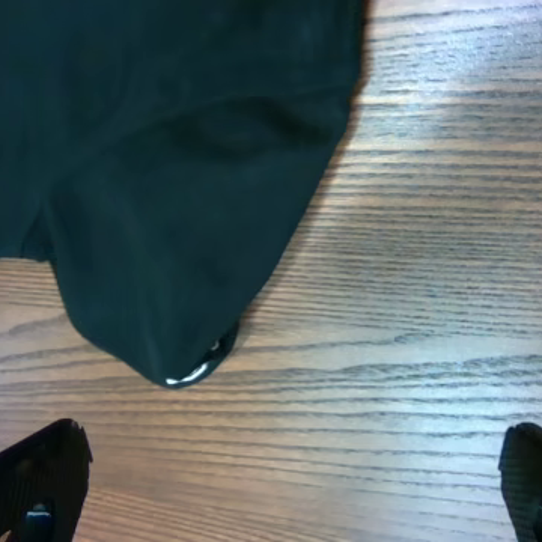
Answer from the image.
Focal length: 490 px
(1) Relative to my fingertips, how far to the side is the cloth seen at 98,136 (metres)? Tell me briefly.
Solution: Something like 0.087 meters to the left.
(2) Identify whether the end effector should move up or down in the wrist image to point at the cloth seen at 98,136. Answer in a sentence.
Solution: It's up.
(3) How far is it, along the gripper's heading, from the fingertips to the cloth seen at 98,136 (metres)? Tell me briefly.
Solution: About 0.148 meters, forward only.
